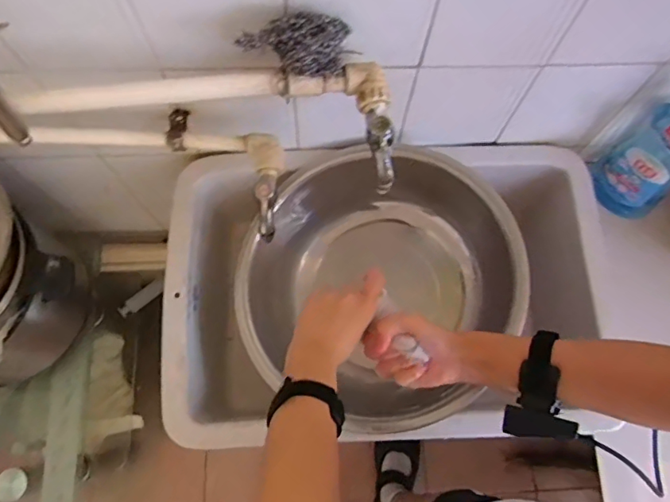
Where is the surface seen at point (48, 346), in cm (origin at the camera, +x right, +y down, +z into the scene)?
(-47.0, 15.7, 83.6)

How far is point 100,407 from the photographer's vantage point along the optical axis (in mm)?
1158

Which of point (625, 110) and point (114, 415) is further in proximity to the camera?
point (114, 415)

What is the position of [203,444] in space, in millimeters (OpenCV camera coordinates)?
(-169, 248, 651)

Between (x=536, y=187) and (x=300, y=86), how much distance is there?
407 mm

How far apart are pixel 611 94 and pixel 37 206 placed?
927 mm

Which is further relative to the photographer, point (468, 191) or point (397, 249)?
point (397, 249)

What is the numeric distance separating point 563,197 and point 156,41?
585 millimetres

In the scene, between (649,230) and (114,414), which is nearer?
(649,230)

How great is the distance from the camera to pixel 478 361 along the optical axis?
1.719ft

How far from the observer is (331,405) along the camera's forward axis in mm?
448

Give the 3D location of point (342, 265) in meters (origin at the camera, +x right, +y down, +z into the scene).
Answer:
(0.015, 0.029, 1.007)

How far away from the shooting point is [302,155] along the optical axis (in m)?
0.754

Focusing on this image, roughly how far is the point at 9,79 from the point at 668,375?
2.407 feet

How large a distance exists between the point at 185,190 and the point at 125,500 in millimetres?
947

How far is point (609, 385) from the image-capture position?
462mm

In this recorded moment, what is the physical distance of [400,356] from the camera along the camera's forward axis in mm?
548

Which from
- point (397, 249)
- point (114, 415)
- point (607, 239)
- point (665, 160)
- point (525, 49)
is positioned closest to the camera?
point (525, 49)

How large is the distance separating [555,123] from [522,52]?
7.37 inches

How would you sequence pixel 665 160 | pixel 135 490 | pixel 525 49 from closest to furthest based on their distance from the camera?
pixel 525 49 → pixel 665 160 → pixel 135 490

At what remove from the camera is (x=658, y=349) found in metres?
0.453

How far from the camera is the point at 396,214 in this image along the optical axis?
2.623 feet

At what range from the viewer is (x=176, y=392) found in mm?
663
